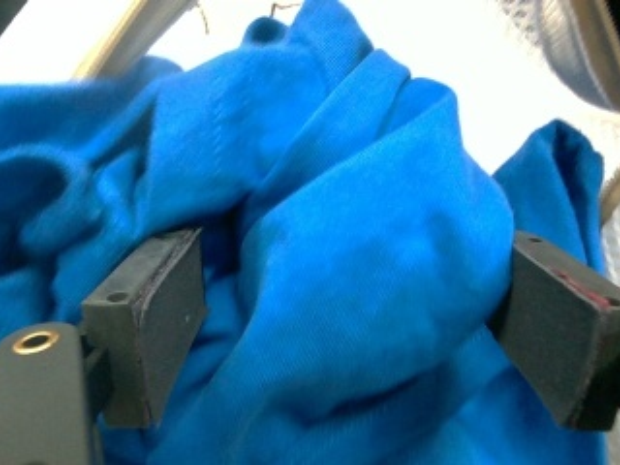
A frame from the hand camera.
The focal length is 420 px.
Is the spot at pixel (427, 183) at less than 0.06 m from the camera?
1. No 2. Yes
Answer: 1
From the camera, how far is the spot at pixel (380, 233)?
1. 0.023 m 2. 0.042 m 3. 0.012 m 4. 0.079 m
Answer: 4
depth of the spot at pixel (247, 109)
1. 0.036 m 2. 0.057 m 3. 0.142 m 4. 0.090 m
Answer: 4
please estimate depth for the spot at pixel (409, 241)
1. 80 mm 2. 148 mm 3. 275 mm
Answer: 1
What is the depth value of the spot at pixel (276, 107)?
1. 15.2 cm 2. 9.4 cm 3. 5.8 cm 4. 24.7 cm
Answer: 2
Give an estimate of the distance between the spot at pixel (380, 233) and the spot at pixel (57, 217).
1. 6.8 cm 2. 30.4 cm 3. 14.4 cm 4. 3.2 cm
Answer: 1
